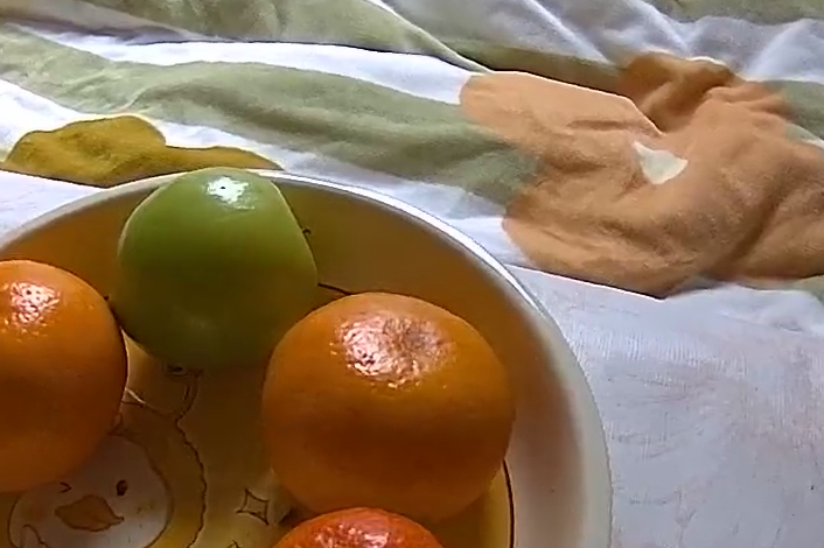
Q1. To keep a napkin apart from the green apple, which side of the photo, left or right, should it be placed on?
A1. right

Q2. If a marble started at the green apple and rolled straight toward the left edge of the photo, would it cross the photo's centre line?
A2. no

